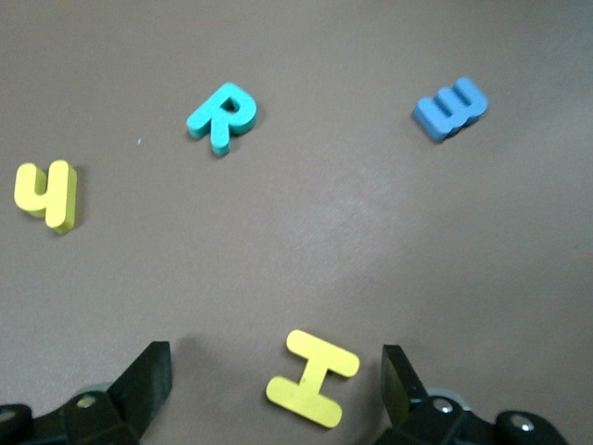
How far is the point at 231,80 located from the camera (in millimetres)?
198

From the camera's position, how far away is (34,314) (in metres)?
0.153

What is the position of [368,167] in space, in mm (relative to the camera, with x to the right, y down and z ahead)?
(35, -30, 184)

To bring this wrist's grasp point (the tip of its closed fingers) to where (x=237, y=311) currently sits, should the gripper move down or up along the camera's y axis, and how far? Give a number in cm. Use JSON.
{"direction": "up", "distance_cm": 2.5}

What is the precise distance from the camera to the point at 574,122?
0.656 feet

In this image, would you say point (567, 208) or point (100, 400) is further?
point (567, 208)

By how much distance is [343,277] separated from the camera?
0.165 metres

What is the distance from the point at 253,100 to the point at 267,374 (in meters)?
0.138

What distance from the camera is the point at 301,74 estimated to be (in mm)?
201

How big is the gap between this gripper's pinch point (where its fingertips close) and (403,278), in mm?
70

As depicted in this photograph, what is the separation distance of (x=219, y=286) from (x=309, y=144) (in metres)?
0.085

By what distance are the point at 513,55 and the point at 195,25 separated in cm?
19.1

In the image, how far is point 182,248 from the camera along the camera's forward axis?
0.166m

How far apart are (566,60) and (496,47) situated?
0.042 m

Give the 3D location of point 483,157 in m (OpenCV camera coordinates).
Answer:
(0.098, -0.037, 0.190)

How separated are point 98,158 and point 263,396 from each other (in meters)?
0.138

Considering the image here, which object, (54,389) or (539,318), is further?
(539,318)

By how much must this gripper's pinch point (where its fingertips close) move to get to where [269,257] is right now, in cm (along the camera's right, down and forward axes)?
(-0.4, -4.8, 0.2)

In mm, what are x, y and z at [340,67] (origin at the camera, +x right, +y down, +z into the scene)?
(23, -91, 204)

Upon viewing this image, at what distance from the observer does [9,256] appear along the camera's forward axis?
16.0 cm

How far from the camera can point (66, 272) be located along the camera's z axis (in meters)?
0.159

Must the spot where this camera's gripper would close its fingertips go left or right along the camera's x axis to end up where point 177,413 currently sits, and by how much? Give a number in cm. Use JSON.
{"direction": "left", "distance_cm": 3.9}

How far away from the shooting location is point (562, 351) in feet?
0.523

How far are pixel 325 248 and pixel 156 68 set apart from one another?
0.138 m

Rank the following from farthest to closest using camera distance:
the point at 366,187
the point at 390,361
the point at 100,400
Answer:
the point at 366,187, the point at 390,361, the point at 100,400

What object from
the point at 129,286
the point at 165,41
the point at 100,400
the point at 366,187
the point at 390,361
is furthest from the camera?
the point at 165,41

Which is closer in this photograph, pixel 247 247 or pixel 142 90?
pixel 247 247
